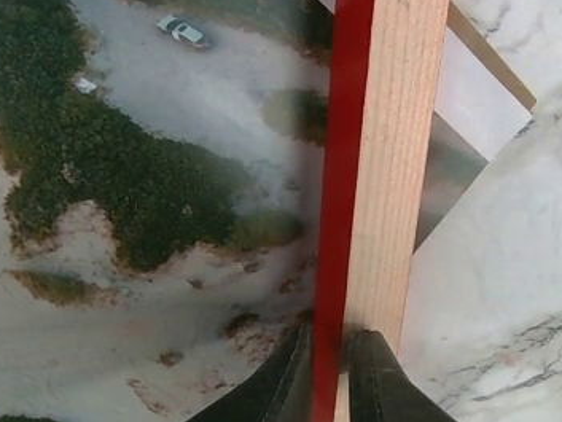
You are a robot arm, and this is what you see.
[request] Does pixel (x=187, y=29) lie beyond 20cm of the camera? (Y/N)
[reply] N
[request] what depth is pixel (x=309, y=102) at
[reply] around 13.9cm
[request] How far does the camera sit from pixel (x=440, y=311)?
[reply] around 17.9cm
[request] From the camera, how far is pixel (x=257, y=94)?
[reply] around 13.5cm
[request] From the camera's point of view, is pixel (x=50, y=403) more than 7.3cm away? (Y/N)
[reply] Y
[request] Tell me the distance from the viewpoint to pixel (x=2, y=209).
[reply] around 13.1cm
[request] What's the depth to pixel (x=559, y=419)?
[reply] around 21.6cm
